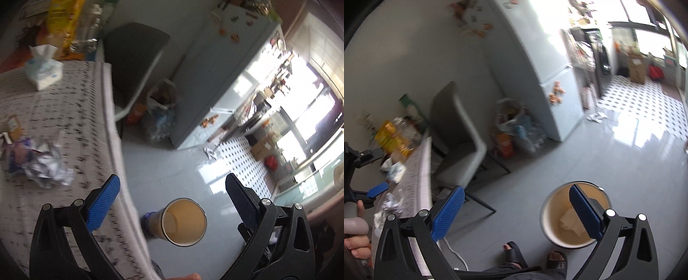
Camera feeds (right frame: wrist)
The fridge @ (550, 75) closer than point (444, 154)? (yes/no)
Yes

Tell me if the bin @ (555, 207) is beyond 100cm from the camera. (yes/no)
No

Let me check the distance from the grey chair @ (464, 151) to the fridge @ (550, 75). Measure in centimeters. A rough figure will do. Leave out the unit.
83

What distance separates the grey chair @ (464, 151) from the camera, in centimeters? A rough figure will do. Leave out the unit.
92

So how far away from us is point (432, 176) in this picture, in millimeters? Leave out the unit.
906

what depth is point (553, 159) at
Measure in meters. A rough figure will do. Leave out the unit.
1.07

